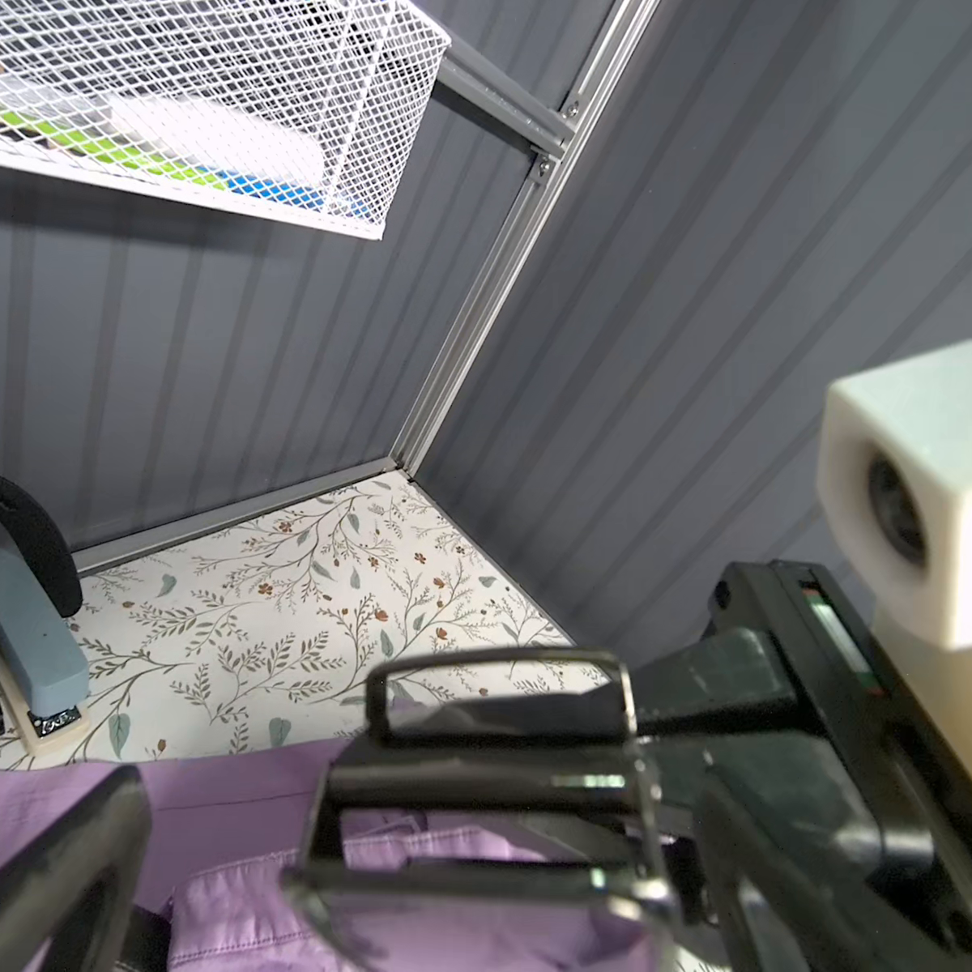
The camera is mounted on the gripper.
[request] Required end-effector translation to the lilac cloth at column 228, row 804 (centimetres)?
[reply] 13.9 cm to the left, 28.6 cm down, 19.4 cm forward
